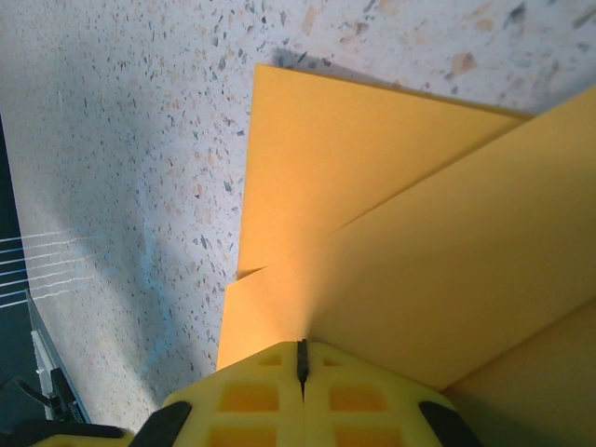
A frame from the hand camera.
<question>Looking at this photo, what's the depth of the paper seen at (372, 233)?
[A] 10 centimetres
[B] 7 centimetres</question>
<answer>[B]</answer>
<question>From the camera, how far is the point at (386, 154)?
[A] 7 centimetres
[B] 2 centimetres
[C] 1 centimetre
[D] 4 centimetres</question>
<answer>[A]</answer>
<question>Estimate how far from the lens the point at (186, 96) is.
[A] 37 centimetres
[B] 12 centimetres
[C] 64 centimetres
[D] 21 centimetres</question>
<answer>[B]</answer>
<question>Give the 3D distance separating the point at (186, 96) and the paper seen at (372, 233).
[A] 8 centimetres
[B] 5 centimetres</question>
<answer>[A]</answer>
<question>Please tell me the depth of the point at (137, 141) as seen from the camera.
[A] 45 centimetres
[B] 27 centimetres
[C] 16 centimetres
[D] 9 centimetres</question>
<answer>[C]</answer>
